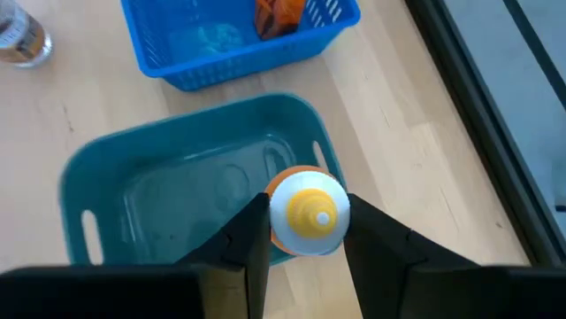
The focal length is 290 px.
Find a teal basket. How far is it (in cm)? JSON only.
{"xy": [97, 191], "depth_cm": 18.1}
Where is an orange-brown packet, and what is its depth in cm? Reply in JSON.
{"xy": [282, 14], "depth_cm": 20.6}
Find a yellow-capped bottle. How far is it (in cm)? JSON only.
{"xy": [309, 211], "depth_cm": 8.7}
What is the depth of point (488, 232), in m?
0.239
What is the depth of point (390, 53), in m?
0.263
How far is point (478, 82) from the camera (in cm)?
24.8
